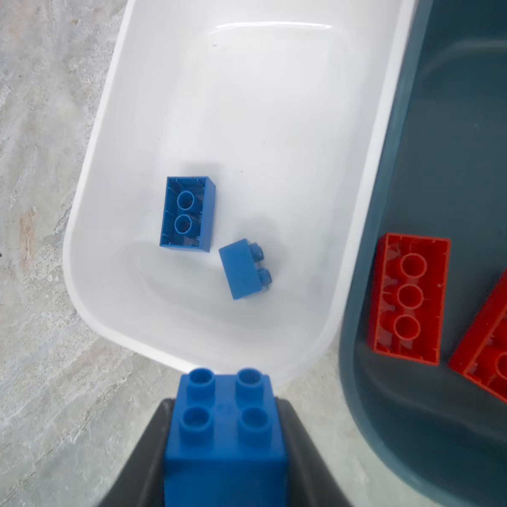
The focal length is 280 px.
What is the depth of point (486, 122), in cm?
17.4
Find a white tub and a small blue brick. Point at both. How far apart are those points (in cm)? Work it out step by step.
White tub: pixel (247, 92), depth ≈ 21.9 cm
Small blue brick: pixel (247, 277), depth ≈ 17.4 cm
Difference across the image ≈ 13.0 cm
Depth difference = 21.9 - 17.4 = 4.5 cm
Distance = sqrt(difference across the image^2 + depth difference^2) = sqrt(13.0^2 + 4.5^2) = 13.8 cm
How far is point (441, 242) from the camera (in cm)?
15.5
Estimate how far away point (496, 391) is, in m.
0.14
